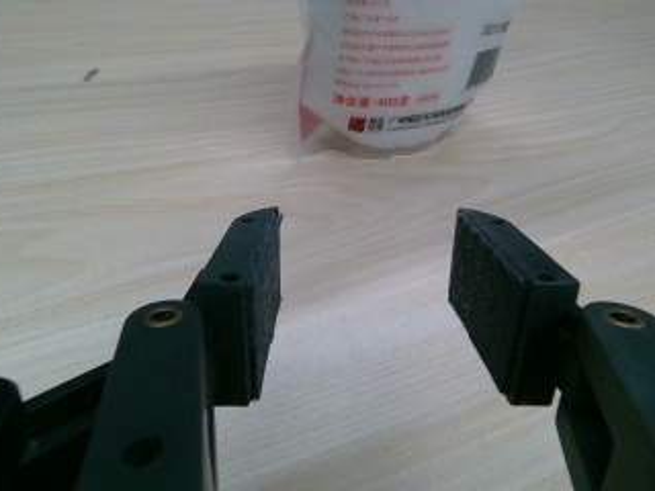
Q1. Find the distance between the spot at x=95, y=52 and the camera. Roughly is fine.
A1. 0.28m.

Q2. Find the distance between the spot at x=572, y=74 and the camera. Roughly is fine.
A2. 0.34m.

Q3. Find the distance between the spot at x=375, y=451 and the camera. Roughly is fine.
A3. 0.14m.

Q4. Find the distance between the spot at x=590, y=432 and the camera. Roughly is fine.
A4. 0.07m.

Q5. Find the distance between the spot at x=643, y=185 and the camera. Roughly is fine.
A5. 0.25m.

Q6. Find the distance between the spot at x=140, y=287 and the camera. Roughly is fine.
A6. 0.17m.

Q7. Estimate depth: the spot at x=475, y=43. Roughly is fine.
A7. 0.21m.

